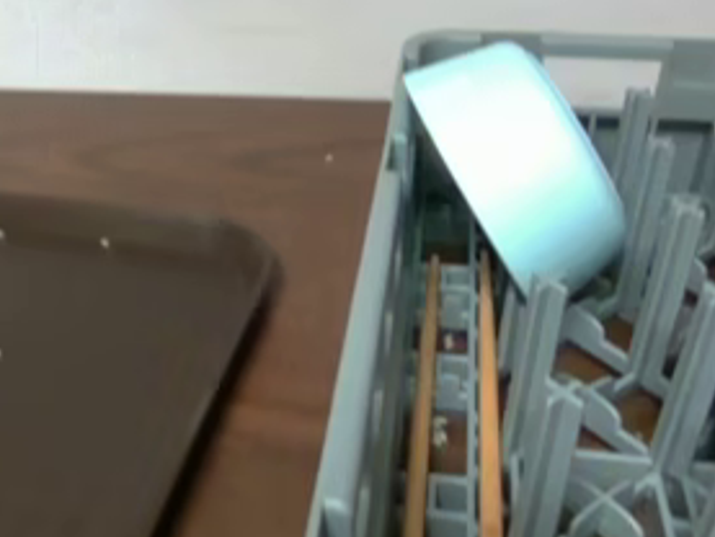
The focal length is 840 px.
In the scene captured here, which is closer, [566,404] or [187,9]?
[566,404]

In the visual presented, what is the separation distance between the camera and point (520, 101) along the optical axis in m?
0.322

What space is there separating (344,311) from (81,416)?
5.29 inches

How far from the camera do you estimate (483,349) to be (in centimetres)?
35.2

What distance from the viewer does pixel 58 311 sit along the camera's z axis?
397mm

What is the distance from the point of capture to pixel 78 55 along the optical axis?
61.4cm

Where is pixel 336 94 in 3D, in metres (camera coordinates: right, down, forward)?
(-0.016, -0.128, 0.619)

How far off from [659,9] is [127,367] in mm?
425

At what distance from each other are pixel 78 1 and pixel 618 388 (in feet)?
1.517

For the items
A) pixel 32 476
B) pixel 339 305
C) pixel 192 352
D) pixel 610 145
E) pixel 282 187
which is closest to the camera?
pixel 32 476

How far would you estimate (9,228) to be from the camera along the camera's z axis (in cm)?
46.0

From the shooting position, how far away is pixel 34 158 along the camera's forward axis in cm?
53.7

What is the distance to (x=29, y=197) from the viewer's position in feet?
1.543

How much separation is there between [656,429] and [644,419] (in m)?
0.035

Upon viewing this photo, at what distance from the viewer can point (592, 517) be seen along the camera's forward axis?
28.2cm

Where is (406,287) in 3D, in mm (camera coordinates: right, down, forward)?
(19, 8, 332)

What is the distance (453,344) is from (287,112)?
0.289 meters

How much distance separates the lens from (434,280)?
39.6cm

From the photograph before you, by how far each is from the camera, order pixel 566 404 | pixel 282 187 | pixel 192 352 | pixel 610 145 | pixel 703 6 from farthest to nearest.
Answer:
pixel 703 6 → pixel 282 187 → pixel 610 145 → pixel 192 352 → pixel 566 404

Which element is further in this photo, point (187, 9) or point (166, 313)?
point (187, 9)

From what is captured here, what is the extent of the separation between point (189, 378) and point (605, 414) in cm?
17.1

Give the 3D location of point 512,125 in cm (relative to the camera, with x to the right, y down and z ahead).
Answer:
(5.7, -5.3, 31.8)
